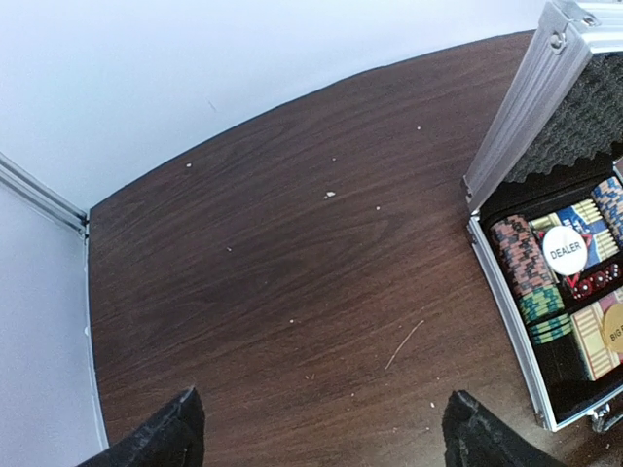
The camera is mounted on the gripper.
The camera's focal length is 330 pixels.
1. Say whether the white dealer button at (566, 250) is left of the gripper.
no
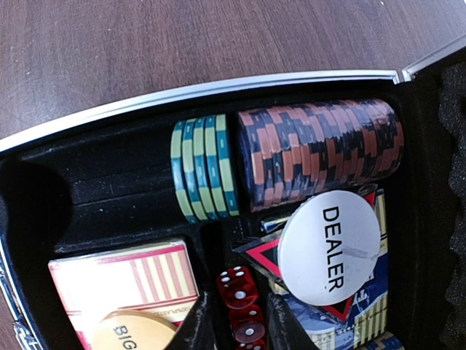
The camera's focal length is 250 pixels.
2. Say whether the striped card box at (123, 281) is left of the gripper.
yes
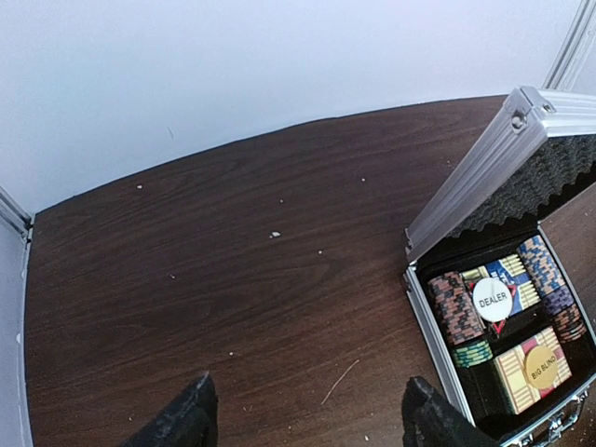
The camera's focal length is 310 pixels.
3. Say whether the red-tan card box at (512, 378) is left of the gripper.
no
